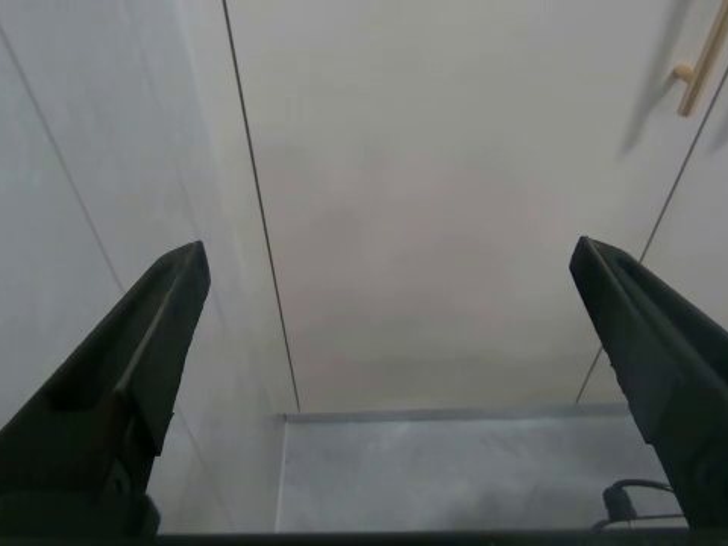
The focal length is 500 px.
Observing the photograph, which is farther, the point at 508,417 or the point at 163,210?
the point at 508,417

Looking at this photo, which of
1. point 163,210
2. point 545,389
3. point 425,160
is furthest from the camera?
point 545,389

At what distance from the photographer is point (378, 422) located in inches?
30.02

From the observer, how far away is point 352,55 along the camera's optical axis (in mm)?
351

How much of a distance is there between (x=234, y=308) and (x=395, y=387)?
267mm

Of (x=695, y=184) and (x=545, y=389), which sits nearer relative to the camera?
(x=695, y=184)

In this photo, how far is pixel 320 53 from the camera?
348 mm

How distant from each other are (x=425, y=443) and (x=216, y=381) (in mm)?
435

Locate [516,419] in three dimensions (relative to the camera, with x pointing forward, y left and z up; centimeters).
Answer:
(77.7, -24.1, -23.2)

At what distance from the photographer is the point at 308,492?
0.689 metres

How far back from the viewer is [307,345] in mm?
568

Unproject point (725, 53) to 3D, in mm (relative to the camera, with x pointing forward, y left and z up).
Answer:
(376, -276, 167)

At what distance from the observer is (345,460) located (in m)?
0.725

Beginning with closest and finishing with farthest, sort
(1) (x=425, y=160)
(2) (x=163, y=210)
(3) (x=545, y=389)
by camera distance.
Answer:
(2) (x=163, y=210) < (1) (x=425, y=160) < (3) (x=545, y=389)

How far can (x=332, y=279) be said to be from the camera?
1.643 ft

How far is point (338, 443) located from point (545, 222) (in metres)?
0.463

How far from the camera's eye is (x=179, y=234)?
32.3 centimetres

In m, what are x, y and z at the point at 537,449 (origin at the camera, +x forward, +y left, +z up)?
(0.743, -0.263, -0.268)

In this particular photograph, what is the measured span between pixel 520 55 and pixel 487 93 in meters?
0.034

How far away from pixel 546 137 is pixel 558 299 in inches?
8.14

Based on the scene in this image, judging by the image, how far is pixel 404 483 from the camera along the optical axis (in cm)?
70.2

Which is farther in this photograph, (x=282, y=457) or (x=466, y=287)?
(x=282, y=457)

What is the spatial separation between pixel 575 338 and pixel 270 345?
36.4 centimetres
